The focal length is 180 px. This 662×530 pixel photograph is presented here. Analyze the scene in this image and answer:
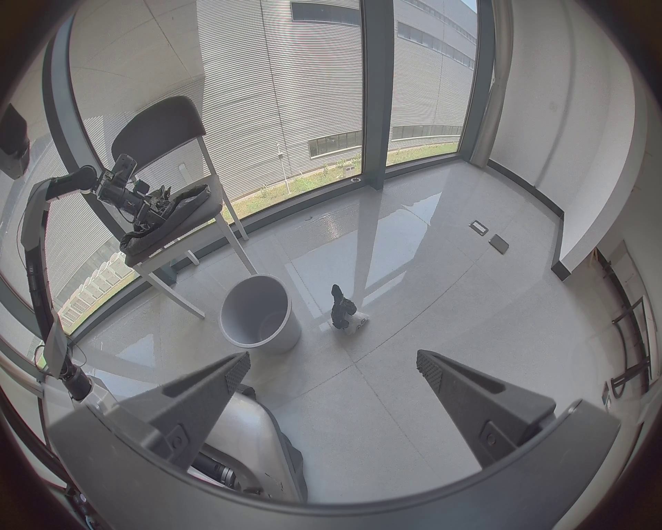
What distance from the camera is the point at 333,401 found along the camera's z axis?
0.506 metres

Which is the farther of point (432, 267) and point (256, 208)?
point (256, 208)

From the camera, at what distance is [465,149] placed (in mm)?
1529

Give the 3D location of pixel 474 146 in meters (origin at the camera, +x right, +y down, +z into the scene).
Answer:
(1.613, -1.325, 1.419)

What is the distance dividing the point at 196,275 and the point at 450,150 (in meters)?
2.599

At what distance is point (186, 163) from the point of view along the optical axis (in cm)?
57.9

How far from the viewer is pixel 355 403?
0.496 metres

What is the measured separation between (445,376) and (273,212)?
1.111 m

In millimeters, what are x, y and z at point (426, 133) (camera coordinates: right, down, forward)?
(860, -1181, 1257)

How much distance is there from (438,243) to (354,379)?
0.791m

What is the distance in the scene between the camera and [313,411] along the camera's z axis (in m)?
0.489

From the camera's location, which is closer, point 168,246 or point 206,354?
point 168,246

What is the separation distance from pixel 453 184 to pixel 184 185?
1878mm

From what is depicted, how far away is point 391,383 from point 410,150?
1.695 meters

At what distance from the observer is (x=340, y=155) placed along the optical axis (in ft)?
3.516

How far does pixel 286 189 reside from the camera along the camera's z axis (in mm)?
1063

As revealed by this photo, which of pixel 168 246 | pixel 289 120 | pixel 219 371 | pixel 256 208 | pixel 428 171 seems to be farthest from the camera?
pixel 428 171

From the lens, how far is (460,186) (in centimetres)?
125.6

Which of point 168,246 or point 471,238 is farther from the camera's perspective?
point 471,238

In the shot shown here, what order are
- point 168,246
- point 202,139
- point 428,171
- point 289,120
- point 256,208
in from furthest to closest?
1. point 428,171
2. point 256,208
3. point 289,120
4. point 202,139
5. point 168,246

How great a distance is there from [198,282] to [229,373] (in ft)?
3.312

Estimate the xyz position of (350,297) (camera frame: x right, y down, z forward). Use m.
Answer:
(0.082, 0.136, 0.742)

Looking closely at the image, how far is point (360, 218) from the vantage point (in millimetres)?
1039
